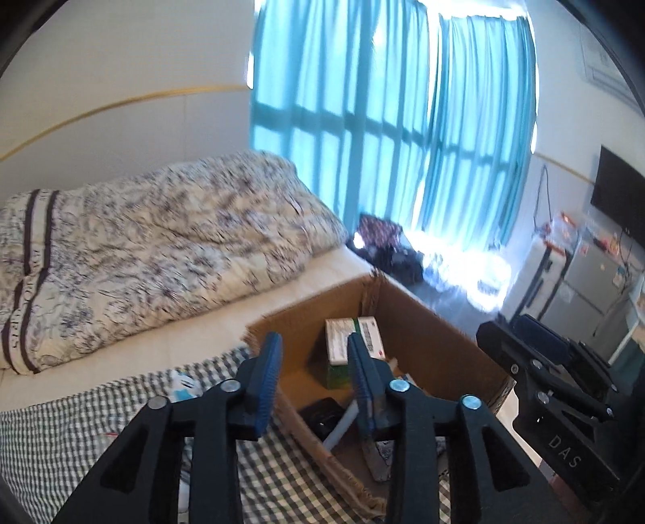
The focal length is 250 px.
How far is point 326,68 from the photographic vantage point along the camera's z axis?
43.01 inches

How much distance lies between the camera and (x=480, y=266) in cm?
143.4

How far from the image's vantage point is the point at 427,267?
167.5cm

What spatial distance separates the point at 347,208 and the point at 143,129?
147.0cm

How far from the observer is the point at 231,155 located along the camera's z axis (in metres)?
0.787

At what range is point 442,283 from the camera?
1.601 metres

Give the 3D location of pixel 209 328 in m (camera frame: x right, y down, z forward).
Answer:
(-0.214, 0.107, 0.478)

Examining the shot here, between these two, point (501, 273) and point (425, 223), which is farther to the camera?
point (425, 223)

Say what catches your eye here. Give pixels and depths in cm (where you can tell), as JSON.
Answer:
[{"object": "white tube-like handle", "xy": [343, 428], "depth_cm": 27.3}, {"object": "patterned quilt", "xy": [141, 250], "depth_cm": 57.3}, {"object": "green-and-white carton", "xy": [338, 343], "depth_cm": 34.0}, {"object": "checked cloth", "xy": [81, 435]}, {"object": "open cardboard box", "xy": [423, 318], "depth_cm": 32.8}]

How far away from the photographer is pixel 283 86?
3.511 feet

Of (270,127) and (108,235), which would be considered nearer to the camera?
(108,235)

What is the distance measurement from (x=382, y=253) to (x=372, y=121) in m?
0.990

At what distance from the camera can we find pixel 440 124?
1.673m

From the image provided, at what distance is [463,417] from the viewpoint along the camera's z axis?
0.193 ft

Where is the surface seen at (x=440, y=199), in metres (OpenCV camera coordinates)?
(1.169, -0.711, 1.990)

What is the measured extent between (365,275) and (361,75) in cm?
161.3

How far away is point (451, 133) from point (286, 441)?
2340 millimetres

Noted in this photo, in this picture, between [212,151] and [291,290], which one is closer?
[291,290]
